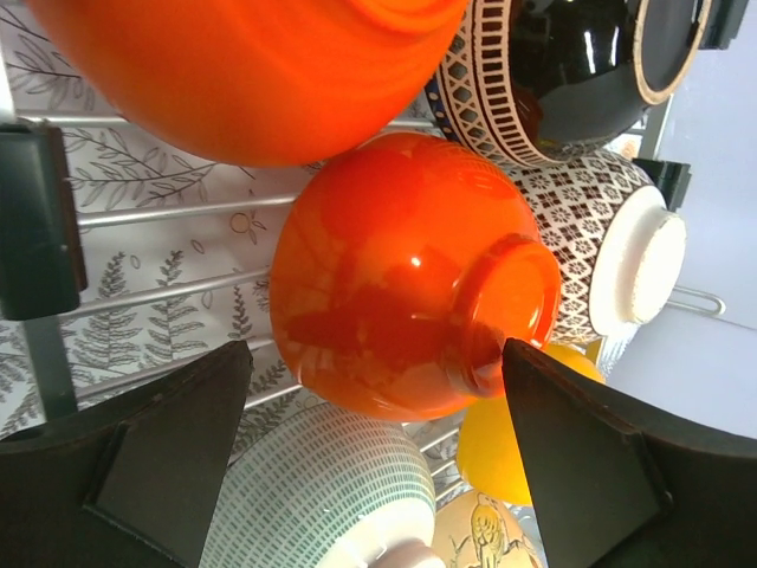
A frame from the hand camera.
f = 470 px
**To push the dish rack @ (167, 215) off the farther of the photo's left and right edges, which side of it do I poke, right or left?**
left

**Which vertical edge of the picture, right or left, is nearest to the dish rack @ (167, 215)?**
left

